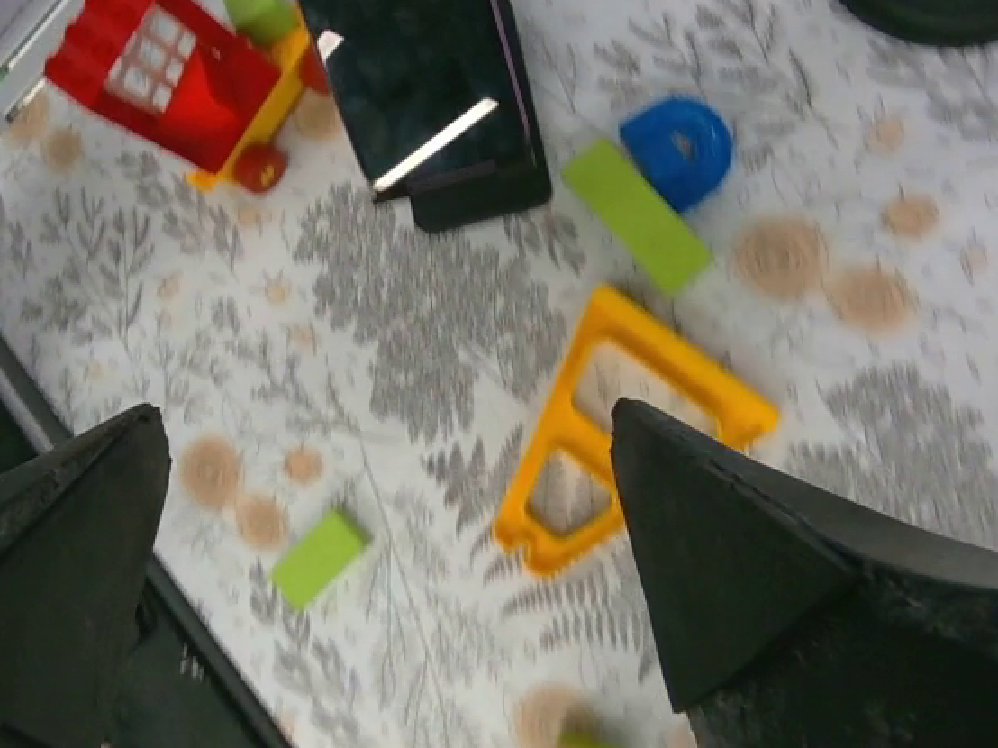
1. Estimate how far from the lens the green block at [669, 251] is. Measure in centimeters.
Approx. 33.8 centimetres
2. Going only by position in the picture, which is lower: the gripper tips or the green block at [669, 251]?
The gripper tips
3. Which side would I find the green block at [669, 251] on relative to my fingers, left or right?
Right
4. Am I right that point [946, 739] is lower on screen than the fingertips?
Yes
